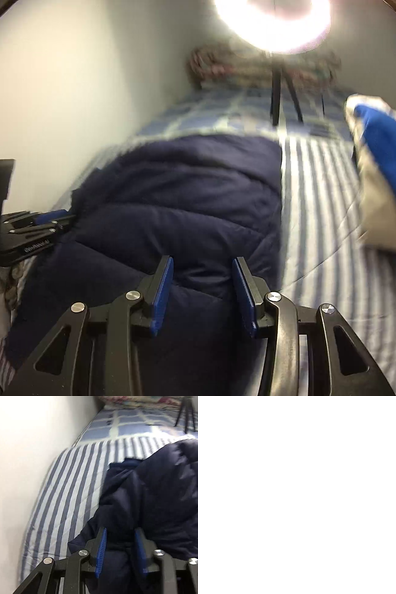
Question: Work out whether the point at (20, 505) or the dark navy padded jacket at pixel (185, 504) is the more distant one.
Answer: point at (20, 505)

Question: The point at (33, 566) — depth (centimeters)?
Answer: 14.7

Question: Who's closer to the camera, the point at (182, 515) or the point at (61, 554)?
Answer: point at (182, 515)

Question: Calculate the distance from the point at (182, 515) to the point at (33, 566). Measure in centimeters.
Answer: 22.3

Question: Of the point at (191, 538) and the point at (43, 418), is the latter farther from the camera?
Answer: yes

Question: How far back from the lens is the point at (40, 504) (centimeters)?
Answer: 22.8

Question: Let me check the distance from the point at (20, 505) to the dark navy padded jacket at pixel (185, 504). Measure in centimeters.
Answer: 26.7

